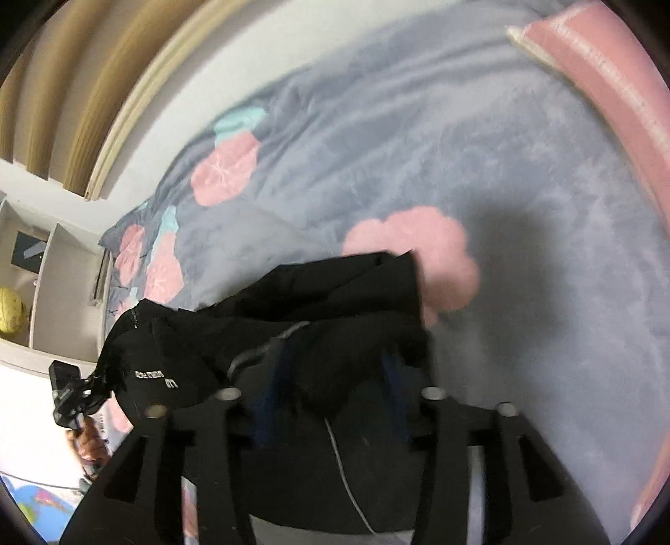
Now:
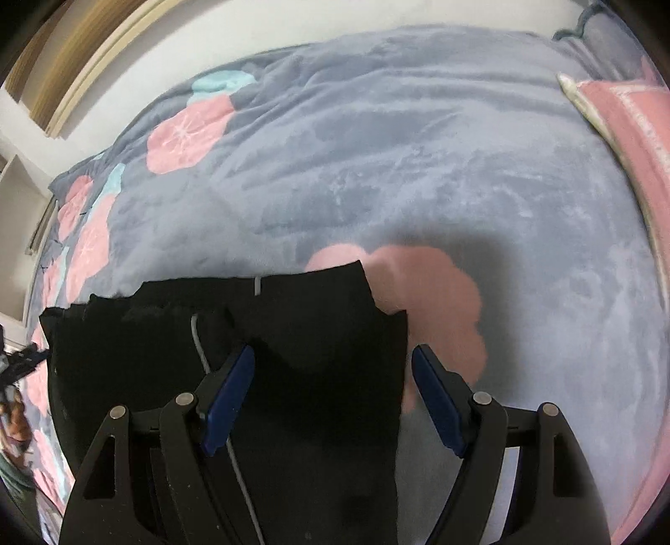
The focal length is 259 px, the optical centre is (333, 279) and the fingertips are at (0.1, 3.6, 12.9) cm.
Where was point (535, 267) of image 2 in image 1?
[505, 200]
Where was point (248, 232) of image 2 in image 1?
[298, 230]
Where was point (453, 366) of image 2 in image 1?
[456, 286]
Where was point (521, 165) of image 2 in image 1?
[484, 124]
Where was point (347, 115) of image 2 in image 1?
[346, 127]
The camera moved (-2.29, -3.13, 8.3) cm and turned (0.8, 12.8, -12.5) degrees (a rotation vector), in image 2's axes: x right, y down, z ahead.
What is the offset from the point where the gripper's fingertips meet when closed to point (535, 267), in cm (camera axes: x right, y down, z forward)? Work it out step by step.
Match in image 1: (505, 200)
Lens distortion: large, but it mostly cancels out here
Without the rotation = (505, 200) rotated by (-0.8, -12.8, 12.5) degrees = (442, 241)
Shift in x = 442 - 535 = -93 px
Pixels from centre = 442 - 333 = 109 px
Depth = (focal length × move right - pixels from centre × move ahead) / shift = (259 × (-2.29) - 109 × 8.3) / (-93) = (-593.11 - 904.7) / (-93) = -1497.81 / (-93) = 16.1 cm
Right of the camera ≈ 16.3 cm
Down from the camera ≈ -1.0 cm
From the fingertips = (right, down, depth) - fingertips = (16.3, -1.0, 16.1) - (0.1, 3.6, 12.9) = (16.2, -4.6, 3.2) cm
Between the fingers? no
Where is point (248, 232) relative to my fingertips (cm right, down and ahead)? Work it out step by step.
Match in image 1: (298, 230)
Lens distortion: too large to triangulate
Depth by eye ≈ 23.7 cm
Right of the camera ≈ -8.2 cm
Down from the camera ≈ -4.5 cm
From the fingertips = (right, down, depth) - fingertips = (-8.2, -4.5, 23.7) - (0.1, 3.6, 12.9) = (-8.3, -8.1, 10.8) cm
Between the fingers? no
